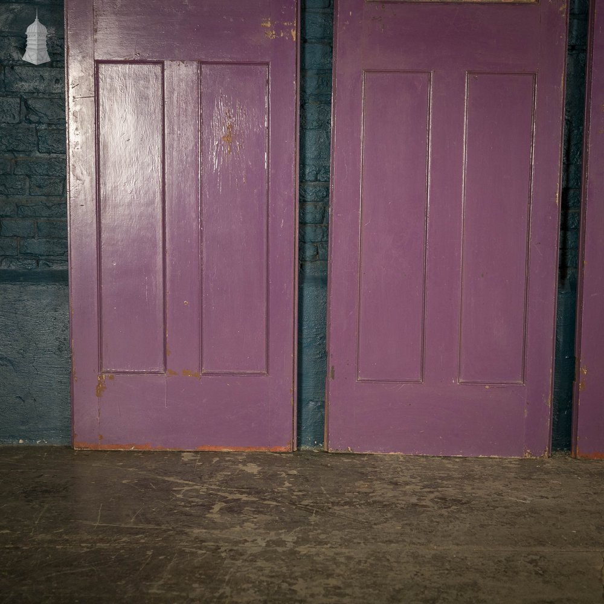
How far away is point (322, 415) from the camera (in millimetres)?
3402

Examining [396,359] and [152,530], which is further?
[396,359]

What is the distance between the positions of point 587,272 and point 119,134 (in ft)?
7.31

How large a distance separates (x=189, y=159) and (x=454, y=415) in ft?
5.57

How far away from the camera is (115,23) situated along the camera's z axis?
3150 millimetres

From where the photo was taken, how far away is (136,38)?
3152mm

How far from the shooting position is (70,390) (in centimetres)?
336

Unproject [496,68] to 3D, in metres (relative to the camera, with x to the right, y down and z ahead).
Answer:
(0.87, -1.04, 3.13)

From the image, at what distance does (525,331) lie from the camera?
10.6ft

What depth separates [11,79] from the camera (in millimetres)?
3293

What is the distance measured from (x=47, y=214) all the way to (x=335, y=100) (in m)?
1.47

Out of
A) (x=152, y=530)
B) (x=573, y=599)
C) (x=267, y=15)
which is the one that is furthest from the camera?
(x=267, y=15)

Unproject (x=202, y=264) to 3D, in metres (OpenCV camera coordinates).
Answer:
(-0.47, -0.17, 3.27)

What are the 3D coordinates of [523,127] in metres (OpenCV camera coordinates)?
(0.99, -0.78, 3.15)

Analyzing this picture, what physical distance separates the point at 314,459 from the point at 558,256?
4.78 feet

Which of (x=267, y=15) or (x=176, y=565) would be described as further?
(x=267, y=15)

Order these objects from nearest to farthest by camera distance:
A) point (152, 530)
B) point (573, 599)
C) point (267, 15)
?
point (573, 599)
point (152, 530)
point (267, 15)

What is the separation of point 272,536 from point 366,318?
46.7 inches

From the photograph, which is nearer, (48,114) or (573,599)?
(573,599)

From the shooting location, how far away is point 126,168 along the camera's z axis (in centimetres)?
321

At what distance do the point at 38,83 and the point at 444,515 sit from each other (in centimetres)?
263

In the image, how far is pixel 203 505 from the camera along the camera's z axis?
8.79ft

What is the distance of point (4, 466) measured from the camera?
3.12 metres
